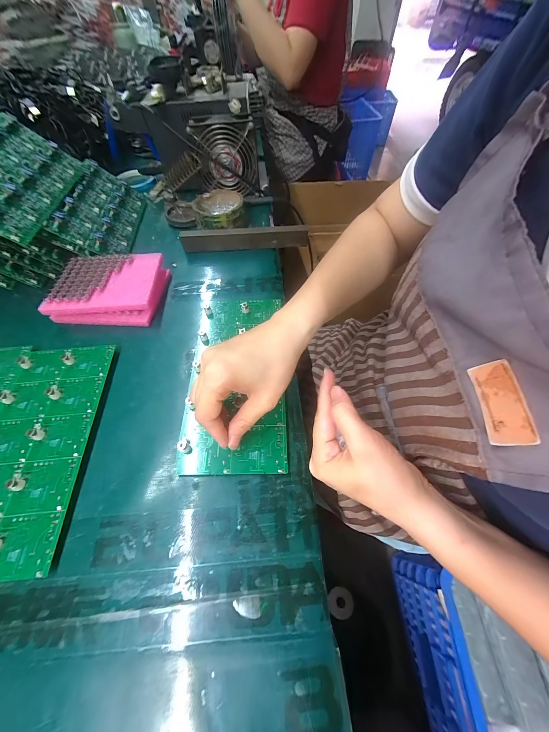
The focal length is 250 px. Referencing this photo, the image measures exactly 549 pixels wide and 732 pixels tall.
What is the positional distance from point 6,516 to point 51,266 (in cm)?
34.2

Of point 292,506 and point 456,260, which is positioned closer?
point 456,260

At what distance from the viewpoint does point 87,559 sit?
8.16 inches

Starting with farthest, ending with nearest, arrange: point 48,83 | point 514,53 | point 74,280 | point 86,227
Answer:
point 48,83 → point 86,227 → point 74,280 → point 514,53

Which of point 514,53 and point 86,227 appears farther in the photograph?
point 86,227

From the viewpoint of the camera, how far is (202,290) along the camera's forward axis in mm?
380

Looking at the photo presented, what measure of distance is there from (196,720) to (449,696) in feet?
2.280

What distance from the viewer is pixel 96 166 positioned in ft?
1.477

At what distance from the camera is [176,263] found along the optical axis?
414mm

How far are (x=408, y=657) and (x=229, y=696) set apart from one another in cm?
84.9

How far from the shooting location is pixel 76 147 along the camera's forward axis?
1.642ft

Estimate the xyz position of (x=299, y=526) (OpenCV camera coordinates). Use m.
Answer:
(0.022, 0.139, 0.217)

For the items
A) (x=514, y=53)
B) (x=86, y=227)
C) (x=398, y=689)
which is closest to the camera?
(x=514, y=53)

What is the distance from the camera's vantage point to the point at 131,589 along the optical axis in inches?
7.71

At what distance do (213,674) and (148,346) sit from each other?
0.312 m

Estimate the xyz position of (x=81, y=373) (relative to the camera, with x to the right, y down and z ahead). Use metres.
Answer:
(-0.229, 0.009, 0.293)

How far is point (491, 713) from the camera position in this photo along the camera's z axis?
1.719 ft

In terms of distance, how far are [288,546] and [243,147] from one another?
60.9 cm

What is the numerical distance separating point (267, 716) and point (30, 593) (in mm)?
197

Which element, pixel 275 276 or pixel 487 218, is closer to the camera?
pixel 487 218

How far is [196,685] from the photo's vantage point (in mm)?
169

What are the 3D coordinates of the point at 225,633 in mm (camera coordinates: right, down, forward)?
(-36, 196, 183)

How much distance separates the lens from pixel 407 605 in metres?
0.677
